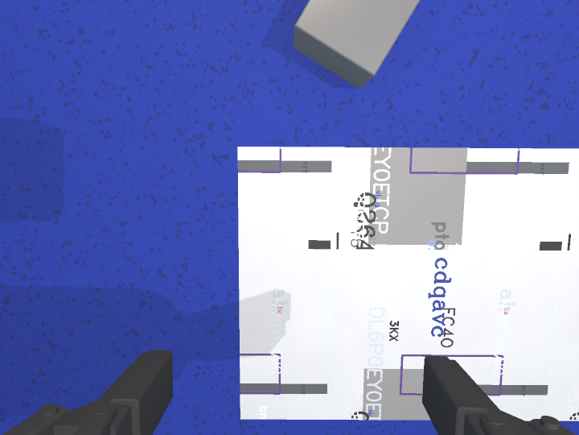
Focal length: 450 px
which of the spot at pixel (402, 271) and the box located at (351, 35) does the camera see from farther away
spot at pixel (402, 271)

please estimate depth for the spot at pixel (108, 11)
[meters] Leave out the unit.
0.311

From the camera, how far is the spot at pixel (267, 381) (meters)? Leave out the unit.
0.349

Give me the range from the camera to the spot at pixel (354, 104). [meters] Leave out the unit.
0.320

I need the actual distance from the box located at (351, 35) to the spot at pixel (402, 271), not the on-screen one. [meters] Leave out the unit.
0.171

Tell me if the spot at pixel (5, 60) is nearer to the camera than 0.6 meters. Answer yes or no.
yes

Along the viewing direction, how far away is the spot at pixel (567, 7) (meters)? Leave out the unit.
0.311

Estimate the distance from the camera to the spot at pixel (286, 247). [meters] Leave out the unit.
0.334

